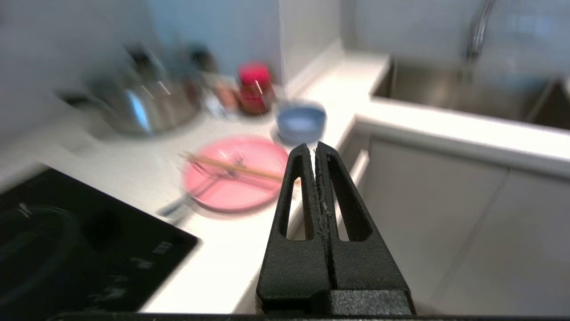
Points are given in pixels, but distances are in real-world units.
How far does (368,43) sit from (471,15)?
1.178 feet

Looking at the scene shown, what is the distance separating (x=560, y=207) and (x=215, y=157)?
0.78 metres

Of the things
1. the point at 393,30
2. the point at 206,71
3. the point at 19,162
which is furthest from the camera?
the point at 393,30

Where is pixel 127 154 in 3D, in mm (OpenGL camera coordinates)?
(-347, 24, -635)

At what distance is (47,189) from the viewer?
534 millimetres

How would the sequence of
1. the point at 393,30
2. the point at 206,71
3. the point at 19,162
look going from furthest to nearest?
1. the point at 393,30
2. the point at 206,71
3. the point at 19,162

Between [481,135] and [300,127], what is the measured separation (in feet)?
1.28

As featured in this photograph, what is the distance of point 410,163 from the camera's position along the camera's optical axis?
0.73 m

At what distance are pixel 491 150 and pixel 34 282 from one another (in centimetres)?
83.4

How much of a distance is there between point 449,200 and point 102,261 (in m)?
0.78

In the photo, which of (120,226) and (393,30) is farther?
(393,30)

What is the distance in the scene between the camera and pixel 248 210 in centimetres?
49.3

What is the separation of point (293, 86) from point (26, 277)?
0.64 m

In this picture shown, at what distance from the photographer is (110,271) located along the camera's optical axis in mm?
403

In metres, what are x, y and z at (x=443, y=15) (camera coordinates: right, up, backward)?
(0.557, 0.522, -0.995)

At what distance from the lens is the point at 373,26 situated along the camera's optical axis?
3.682 ft

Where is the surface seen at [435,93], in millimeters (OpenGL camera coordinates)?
(557, 262, -1055)

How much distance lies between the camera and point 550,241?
702mm

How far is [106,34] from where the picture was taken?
2.377ft

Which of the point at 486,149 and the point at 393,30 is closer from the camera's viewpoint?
the point at 486,149

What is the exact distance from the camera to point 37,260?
1.384 feet

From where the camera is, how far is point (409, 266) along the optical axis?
3.256 feet

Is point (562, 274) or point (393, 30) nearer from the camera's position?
point (562, 274)
